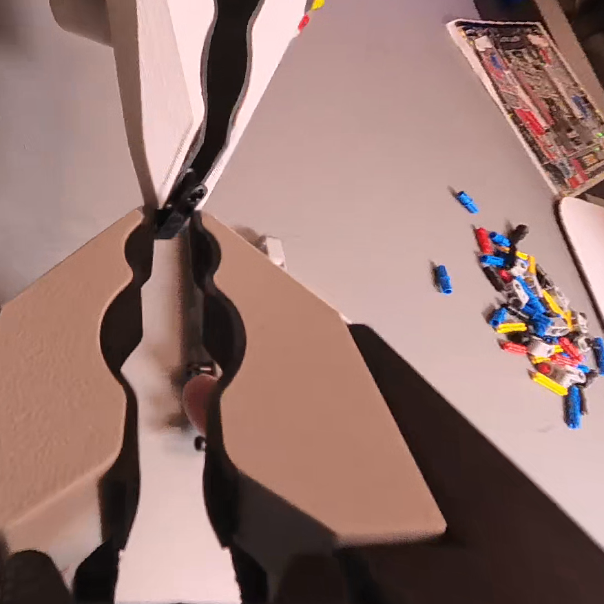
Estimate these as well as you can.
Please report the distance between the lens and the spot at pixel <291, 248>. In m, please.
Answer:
0.249 meters
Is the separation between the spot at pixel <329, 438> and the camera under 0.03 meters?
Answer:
No
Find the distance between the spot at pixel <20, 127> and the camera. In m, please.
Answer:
0.178 meters
